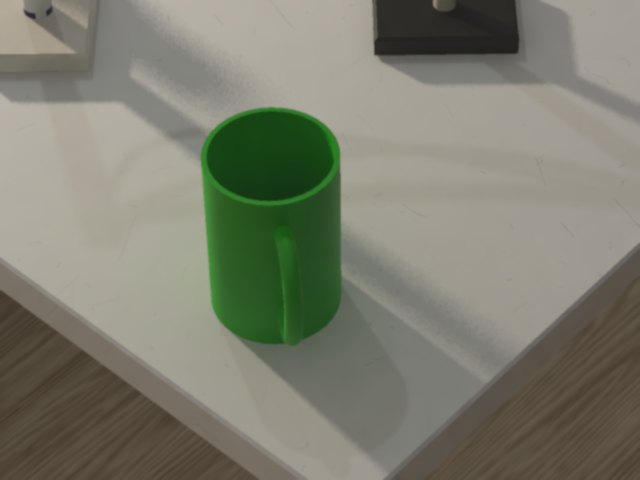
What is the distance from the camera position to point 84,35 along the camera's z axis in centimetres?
130.4

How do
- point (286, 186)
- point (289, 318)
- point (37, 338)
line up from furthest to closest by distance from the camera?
point (37, 338) → point (286, 186) → point (289, 318)

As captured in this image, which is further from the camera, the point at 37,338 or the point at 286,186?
the point at 37,338

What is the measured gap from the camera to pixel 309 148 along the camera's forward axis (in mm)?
1131

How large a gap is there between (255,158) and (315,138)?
40 millimetres

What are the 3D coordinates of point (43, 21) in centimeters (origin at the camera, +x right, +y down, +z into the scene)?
(-17.2, -13.6, 131.4)

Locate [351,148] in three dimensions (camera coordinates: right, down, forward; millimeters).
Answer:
(19, -54, 1255)

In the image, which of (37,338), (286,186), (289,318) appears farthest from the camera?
(37,338)

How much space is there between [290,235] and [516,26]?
297 millimetres

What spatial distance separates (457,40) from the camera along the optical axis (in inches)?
51.18

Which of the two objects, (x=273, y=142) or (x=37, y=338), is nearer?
(x=273, y=142)

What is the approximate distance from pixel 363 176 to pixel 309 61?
0.11 meters

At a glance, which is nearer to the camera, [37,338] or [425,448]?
[425,448]

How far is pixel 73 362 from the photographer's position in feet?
7.13

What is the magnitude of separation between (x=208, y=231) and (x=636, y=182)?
0.27 meters

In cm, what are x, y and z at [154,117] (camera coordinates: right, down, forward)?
(-10.0, -7.4, 127.5)

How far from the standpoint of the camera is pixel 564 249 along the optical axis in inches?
47.14

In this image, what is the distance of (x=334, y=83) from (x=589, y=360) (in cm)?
93.9

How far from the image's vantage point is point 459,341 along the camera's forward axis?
45.33 inches

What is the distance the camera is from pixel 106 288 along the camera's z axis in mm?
1181

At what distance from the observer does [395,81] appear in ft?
4.25

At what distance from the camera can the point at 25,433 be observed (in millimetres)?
2111

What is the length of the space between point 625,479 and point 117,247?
0.98 metres
